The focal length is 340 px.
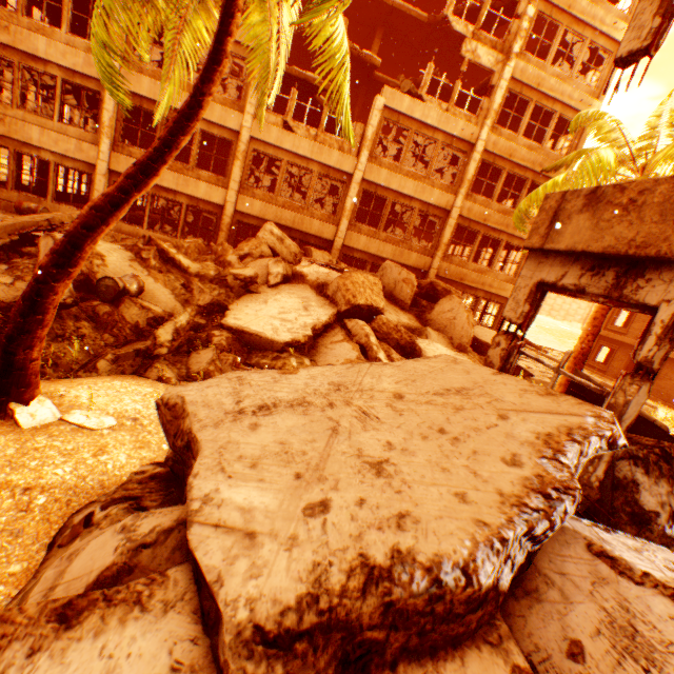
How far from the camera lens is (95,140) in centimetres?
1336

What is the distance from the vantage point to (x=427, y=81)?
47.6 feet

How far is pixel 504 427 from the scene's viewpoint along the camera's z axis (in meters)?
2.29

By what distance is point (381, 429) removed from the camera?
228 cm

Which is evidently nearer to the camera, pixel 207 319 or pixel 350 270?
pixel 207 319

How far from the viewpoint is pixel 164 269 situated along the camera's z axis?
30.3 feet

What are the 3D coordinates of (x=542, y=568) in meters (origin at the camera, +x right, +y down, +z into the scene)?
(1.24, 1.39, 2.03)

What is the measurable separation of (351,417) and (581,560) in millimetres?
1636

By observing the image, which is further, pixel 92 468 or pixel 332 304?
pixel 332 304

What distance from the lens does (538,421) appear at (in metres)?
2.34

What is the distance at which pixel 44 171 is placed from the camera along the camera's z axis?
1727 centimetres

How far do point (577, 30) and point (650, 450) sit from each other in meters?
20.2

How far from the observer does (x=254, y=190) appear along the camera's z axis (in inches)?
581

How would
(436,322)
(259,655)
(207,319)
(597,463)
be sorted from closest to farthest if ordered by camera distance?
1. (259,655)
2. (597,463)
3. (207,319)
4. (436,322)

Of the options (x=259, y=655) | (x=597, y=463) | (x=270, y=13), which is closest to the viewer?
(x=259, y=655)

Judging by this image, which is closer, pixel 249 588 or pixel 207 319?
pixel 249 588

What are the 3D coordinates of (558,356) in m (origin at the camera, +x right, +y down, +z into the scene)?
(19.77, 1.74, 30.05)

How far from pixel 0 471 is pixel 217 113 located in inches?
583

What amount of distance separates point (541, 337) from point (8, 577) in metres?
44.9

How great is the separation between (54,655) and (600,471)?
3769 millimetres

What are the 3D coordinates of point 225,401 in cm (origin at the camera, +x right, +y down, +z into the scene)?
(-87, 51, 263)

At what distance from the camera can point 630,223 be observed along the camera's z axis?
299 cm

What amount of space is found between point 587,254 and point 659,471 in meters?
2.09
